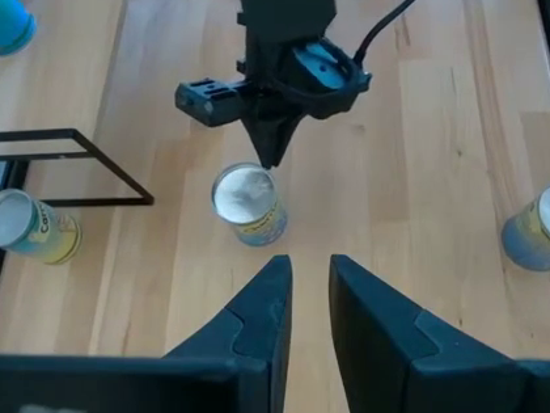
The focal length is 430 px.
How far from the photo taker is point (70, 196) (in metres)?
0.576

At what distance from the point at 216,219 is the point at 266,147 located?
15.9cm

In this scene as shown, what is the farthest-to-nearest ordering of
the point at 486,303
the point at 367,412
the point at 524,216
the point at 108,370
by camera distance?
the point at 486,303 → the point at 524,216 → the point at 367,412 → the point at 108,370

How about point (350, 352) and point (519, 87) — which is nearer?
point (350, 352)

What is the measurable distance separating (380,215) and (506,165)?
0.526 feet

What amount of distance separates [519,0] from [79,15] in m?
0.575

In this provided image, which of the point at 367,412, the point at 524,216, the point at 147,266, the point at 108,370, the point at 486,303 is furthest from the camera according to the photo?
the point at 147,266

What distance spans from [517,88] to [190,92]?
43.0 centimetres

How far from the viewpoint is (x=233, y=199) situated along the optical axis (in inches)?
16.66

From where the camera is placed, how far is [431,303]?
464 millimetres

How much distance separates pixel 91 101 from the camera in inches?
17.26

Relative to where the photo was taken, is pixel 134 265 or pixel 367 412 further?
pixel 134 265

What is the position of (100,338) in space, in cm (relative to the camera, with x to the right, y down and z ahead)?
(-20.9, 15.7, 50.2)

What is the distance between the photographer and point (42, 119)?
0.439 metres

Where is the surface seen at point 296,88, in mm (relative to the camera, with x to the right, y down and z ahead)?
(17, -93, 332)

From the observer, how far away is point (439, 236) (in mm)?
486

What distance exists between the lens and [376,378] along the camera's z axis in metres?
0.072

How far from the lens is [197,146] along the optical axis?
57.3 centimetres

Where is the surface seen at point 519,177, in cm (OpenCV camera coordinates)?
(28.5, -3.4, 49.6)

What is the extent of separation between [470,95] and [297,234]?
0.933 ft

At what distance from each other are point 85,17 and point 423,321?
1.756 ft

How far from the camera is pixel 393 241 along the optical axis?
0.492m

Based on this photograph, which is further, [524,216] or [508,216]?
[508,216]
